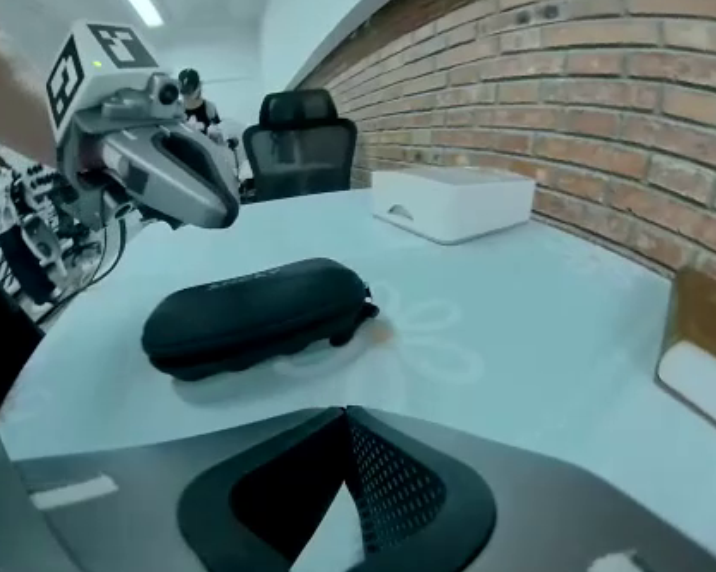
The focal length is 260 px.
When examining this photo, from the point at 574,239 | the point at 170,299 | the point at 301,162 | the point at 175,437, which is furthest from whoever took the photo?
the point at 301,162

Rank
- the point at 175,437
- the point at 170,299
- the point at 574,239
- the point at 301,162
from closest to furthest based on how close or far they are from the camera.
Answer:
the point at 175,437, the point at 170,299, the point at 574,239, the point at 301,162

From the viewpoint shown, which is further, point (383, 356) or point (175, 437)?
point (383, 356)

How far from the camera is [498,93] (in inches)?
19.10

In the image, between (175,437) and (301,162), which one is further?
(301,162)

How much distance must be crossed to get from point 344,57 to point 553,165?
1287mm

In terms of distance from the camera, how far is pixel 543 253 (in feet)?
1.069

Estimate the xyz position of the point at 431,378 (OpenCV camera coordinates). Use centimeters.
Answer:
(4.9, 6.2, 16.4)

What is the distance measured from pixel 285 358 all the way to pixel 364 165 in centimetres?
122.4

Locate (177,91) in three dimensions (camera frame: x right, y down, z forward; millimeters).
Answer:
(-141, -153, 149)

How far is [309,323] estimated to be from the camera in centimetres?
15.5

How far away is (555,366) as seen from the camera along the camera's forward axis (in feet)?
0.528

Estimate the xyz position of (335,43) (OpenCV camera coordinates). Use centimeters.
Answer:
(-10.8, -125.9, 105.0)

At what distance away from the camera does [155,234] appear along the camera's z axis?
1.598ft

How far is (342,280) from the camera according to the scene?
17.3 cm

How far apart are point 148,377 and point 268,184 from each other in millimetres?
1090

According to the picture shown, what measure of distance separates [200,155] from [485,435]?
0.895 feet

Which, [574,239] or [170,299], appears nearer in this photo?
[170,299]

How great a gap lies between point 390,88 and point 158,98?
990 millimetres

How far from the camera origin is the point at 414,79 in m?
0.726

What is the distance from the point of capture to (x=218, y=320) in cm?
14.3

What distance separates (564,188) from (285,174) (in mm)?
1034

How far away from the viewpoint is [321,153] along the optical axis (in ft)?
3.552
